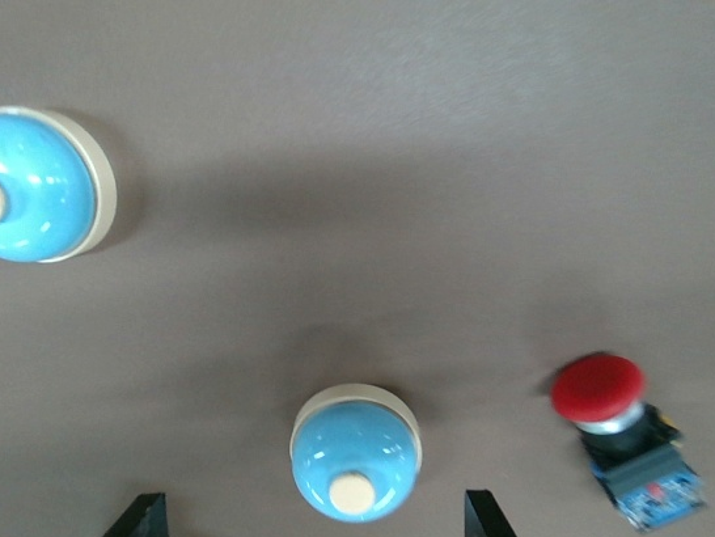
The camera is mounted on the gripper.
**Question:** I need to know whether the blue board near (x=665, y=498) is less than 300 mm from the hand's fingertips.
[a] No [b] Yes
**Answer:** b

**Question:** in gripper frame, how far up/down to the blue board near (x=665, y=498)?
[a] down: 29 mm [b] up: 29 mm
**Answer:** a

